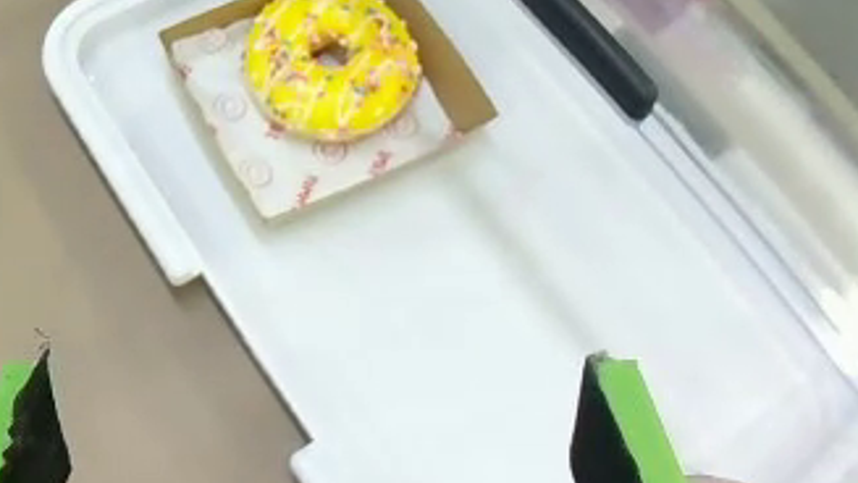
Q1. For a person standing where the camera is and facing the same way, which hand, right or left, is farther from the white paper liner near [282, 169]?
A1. right

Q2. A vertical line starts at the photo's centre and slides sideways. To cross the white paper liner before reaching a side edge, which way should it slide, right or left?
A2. left

